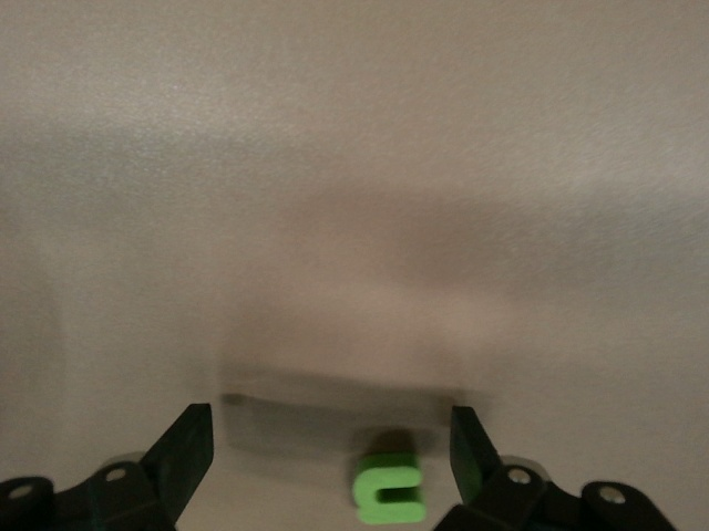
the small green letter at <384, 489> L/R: right
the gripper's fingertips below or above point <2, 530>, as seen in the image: above
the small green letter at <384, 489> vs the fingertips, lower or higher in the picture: lower
